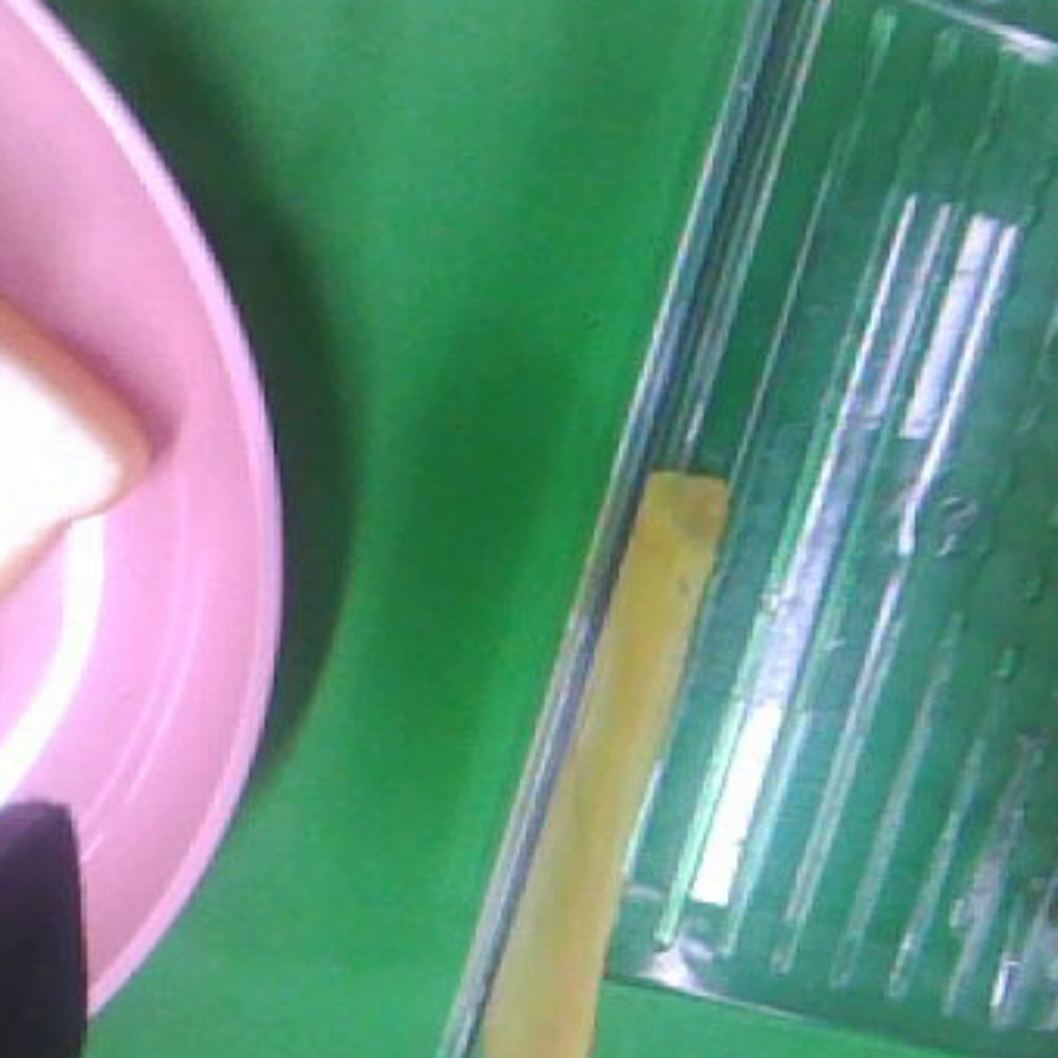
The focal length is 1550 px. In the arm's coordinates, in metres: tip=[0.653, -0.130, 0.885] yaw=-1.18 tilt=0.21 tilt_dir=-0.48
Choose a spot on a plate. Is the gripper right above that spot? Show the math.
Plate: pixel (110, 689)
Where the gripper would land: (456, 546)
Offset right in the picture ≈ -0.051 m
Offset up in the picture ≈ -0.018 m
Picture right, in the arm's axes = (cos(yaw), sin(yaw)) = (cos(-1.18), sin(-1.18)) = (0.381, -0.925)
Picture up, in the arm's axes = (-sin(yaw), cos(yaw)) = (0.925, 0.381)
Move = offset right · picture right + offset up · picture up = -0.051 · (0.381, -0.925) + (-0.018) · (0.925, 0.381) = (-0.036, 0.040) m
New position = tip + move = (0.653, -0.130) + (-0.036, 0.040) = (0.617, -0.090) m
Distance to move = √((-0.036)² + 0.040²) = 0.054 m
Lined up (within 0.02 m)? 0.054 ≥ 0.02, so no
